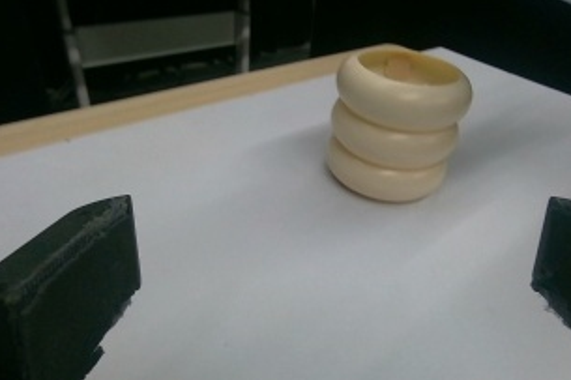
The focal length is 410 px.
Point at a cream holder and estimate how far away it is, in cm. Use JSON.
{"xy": [405, 94], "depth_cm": 27.5}
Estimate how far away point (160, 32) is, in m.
1.649
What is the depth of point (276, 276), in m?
0.260
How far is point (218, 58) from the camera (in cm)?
222.8
